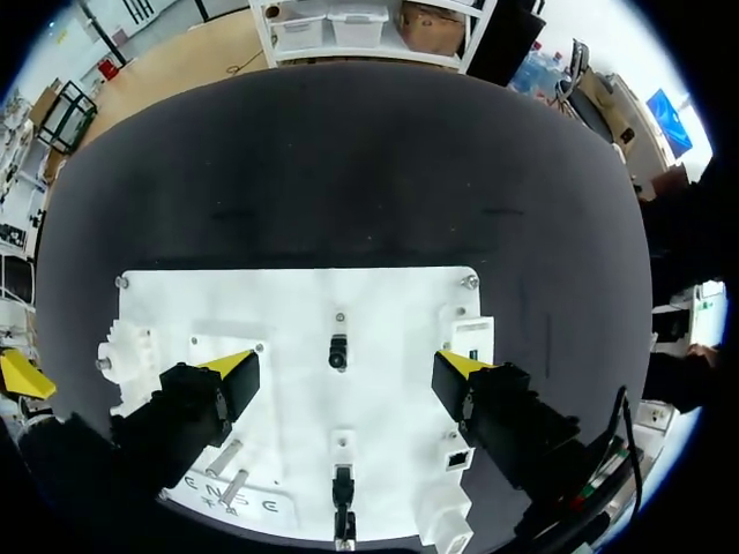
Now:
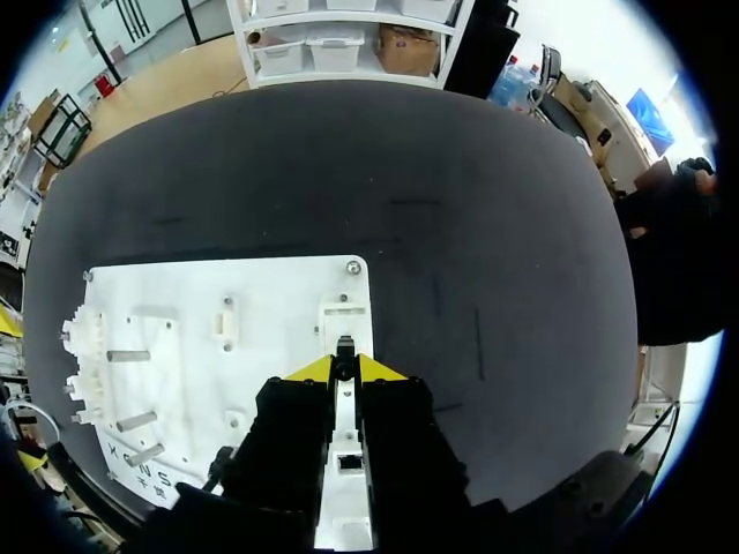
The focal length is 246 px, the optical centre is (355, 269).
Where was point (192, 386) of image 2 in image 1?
[290, 409]
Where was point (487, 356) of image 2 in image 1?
[554, 355]
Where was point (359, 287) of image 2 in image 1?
[473, 300]
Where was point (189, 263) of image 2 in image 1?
[278, 273]
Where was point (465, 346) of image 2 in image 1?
[541, 347]
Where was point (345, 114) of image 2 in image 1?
[431, 109]
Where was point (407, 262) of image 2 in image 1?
[504, 273]
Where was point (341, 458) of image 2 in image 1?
[451, 457]
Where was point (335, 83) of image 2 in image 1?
[409, 70]
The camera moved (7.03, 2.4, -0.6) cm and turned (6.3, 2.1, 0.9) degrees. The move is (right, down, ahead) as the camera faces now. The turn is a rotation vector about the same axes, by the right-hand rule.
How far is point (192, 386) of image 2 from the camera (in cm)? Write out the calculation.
Same point in image 1: (290, 409)
Lens distortion: too large to triangulate
Depth ~ 13.1 cm
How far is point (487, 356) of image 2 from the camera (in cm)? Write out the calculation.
Same point in image 1: (554, 355)
Lens distortion: too large to triangulate
Depth ~ 15.2 cm
